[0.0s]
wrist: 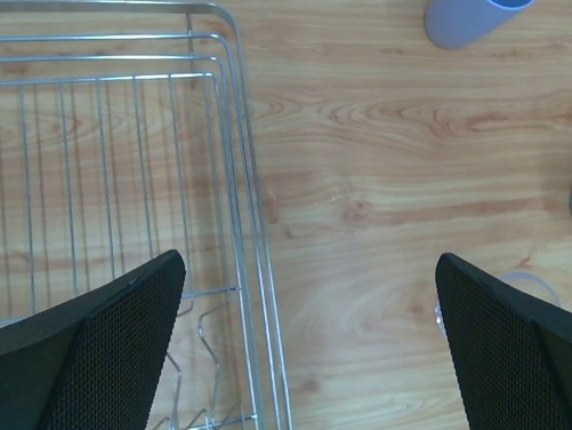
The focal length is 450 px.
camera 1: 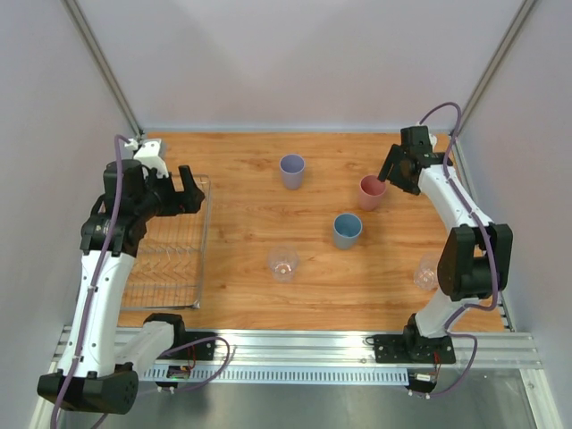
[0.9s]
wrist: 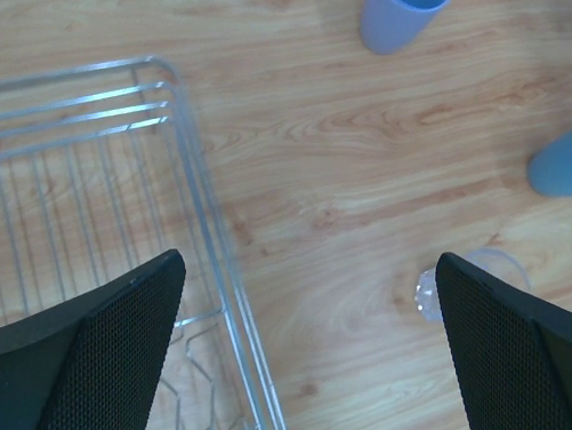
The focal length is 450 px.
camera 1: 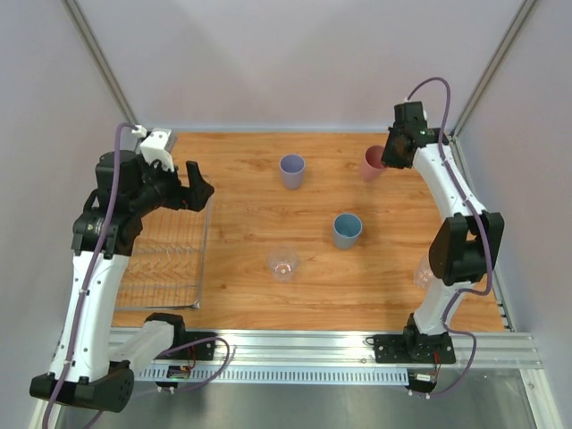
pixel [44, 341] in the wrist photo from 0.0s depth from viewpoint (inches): 3
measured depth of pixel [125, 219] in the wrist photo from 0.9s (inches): 17
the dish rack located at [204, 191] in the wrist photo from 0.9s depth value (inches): 18
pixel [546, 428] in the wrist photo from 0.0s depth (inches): 3
